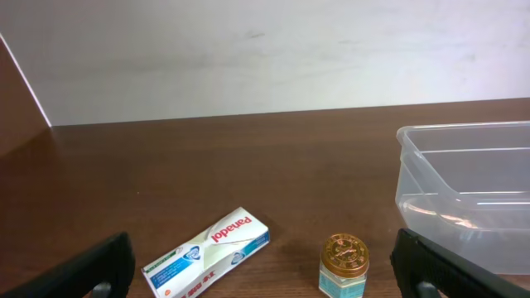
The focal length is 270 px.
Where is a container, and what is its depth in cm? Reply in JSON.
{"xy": [464, 207], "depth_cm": 21.1}
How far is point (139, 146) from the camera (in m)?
0.53
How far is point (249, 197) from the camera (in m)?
0.38
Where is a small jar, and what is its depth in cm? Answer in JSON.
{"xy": [344, 261], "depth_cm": 22.1}
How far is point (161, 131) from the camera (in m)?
0.59
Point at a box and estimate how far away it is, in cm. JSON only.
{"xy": [180, 274], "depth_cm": 24.3}
